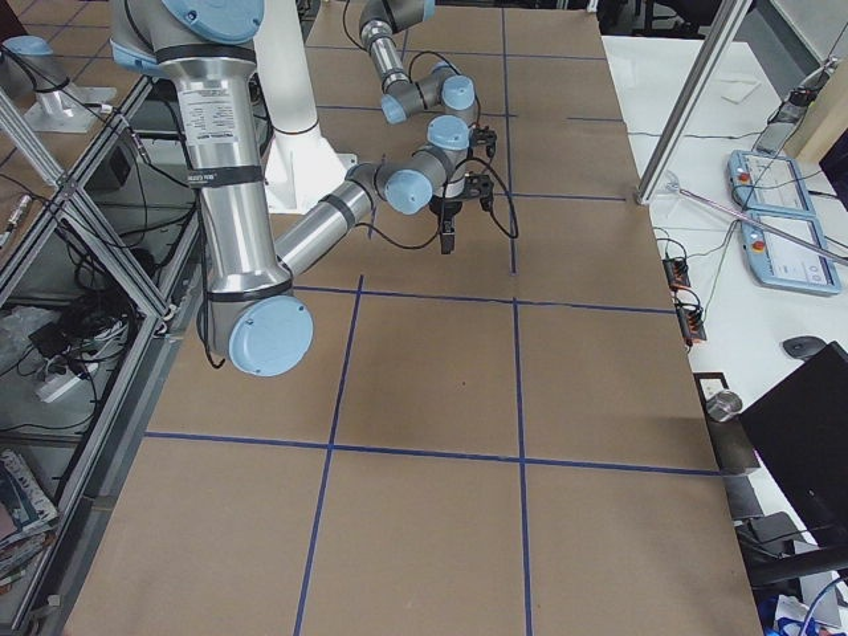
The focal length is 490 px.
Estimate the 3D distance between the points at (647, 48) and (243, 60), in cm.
216.8
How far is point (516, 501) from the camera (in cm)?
96.0
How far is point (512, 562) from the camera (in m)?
0.899
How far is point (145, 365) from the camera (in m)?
2.033
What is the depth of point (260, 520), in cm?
94.0
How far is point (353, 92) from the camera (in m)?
1.774
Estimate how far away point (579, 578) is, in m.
0.886
